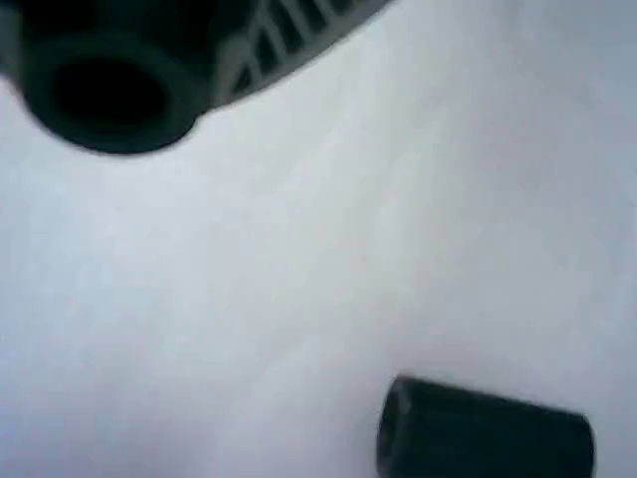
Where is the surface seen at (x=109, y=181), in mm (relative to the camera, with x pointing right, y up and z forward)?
(-91, 23, 204)

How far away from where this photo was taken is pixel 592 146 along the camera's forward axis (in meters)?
0.200

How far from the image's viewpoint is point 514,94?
19.3 cm

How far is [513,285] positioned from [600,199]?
0.181 ft

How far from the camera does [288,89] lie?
0.191m

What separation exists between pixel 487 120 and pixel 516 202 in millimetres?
41

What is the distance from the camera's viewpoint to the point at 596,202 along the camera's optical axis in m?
0.209

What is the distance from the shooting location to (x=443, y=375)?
9.39 inches

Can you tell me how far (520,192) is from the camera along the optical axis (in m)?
0.207

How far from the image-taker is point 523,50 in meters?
0.187

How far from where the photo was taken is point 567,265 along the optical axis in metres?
0.219

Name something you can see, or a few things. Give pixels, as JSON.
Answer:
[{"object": "loose sleeve", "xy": [485, 430]}, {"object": "held sleeve", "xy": [100, 95]}]

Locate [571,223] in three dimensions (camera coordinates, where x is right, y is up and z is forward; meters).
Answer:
(0.121, 0.004, 0.212)
